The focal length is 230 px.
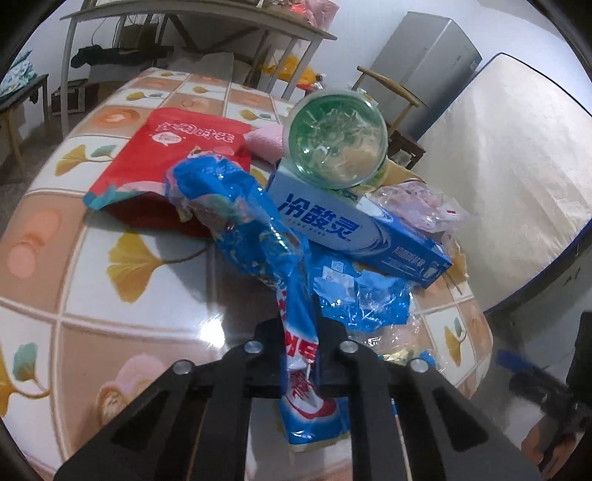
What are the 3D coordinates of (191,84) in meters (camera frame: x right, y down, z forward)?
(-0.214, -0.337, 0.339)

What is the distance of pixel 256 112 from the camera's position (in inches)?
13.71

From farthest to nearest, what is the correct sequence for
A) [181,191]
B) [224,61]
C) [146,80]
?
[224,61] → [146,80] → [181,191]

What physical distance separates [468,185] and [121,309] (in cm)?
181.7

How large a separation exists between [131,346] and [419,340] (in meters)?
0.231

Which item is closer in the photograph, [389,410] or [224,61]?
[389,410]

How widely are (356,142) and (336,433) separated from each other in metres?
0.164

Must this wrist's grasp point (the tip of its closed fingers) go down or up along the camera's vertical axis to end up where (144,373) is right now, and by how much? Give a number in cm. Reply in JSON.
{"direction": "down", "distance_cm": 3.0}

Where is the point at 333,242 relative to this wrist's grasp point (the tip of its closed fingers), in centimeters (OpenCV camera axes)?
(3.1, -4.1, 5.7)

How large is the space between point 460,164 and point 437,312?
1.664 m

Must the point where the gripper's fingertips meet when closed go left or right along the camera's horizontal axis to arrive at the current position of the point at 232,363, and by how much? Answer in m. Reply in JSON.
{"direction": "left", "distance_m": 0.022}

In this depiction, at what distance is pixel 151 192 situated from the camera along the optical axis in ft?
0.417

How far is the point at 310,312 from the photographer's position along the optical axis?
9.6 cm

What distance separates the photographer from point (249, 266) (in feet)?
0.381

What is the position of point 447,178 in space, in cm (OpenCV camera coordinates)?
(114.3, -54.1, 139.5)

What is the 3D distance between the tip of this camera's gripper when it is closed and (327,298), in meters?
0.033

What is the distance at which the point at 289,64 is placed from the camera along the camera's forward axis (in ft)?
4.799

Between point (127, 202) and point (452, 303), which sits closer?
point (127, 202)

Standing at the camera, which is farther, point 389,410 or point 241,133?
point 241,133

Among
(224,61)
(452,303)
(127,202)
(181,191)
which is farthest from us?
(224,61)

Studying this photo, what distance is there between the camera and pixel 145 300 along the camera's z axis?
110 millimetres

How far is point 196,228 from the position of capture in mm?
154

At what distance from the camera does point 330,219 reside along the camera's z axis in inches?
6.84

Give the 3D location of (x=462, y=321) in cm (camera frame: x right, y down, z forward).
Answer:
(22.8, 9.9, 24.2)

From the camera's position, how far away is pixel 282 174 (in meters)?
0.150

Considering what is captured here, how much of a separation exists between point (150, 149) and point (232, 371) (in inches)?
8.33

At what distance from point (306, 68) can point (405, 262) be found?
2097mm
